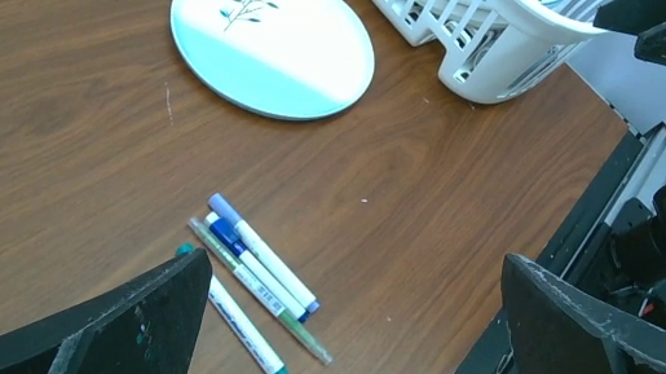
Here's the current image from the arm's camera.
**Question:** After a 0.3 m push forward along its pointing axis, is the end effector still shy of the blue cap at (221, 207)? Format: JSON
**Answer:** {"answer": false}

